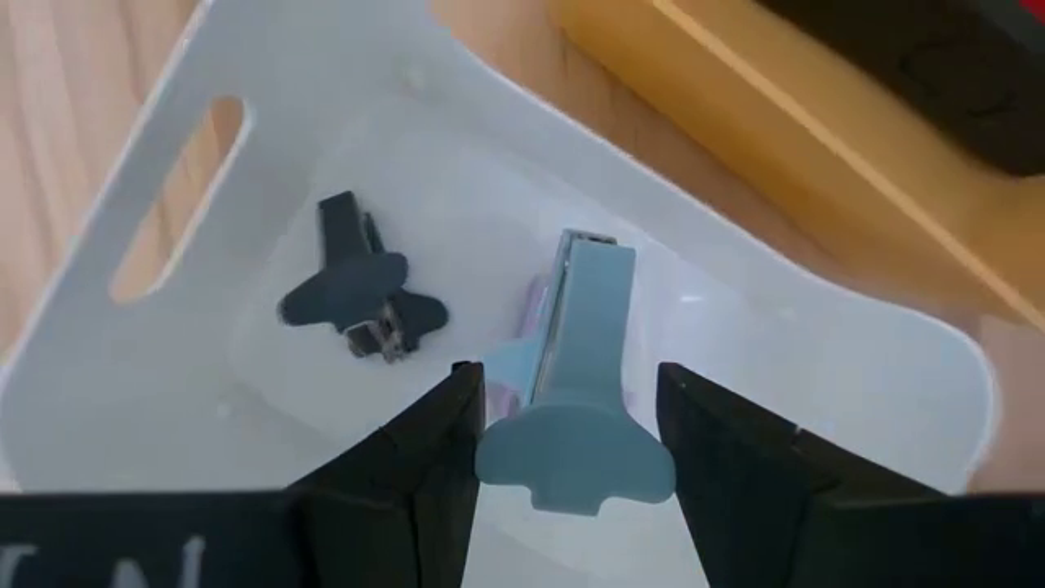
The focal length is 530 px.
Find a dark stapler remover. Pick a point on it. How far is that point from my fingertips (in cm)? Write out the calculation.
Where the fingertips would meet: at (575, 391), depth ≈ 11.0 cm
Dark stapler remover: at (361, 298), depth ≈ 14.2 cm
Forward = object depth − fingertip depth = 14.2 − 11.0 = 3.2 cm
Right of the fingertips ≈ -5.4 cm
Down from the fingertips ≈ -1.9 cm
Distance = √(forward² + right² + down²) = √(3.2² + (-5.4)² + (-1.9)²) = 6.6 cm
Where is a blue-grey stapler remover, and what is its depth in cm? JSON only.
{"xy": [575, 353], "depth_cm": 9.9}
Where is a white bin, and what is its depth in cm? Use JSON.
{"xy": [196, 113], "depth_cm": 11.4}
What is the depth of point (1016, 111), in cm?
16.5
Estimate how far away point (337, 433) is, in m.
0.19
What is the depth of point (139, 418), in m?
0.14
